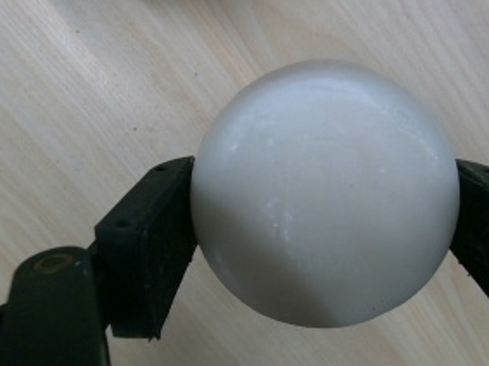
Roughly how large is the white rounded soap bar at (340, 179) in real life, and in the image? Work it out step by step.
Physical size ≈ 5.7 cm
Opposite edges: (230, 290), (417, 103)
Apparent size = sqrt((417 - 230)^2 + (290 - 103)^2) = 264 px
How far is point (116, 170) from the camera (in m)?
0.20
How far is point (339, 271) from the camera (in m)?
0.08
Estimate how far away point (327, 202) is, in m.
0.07
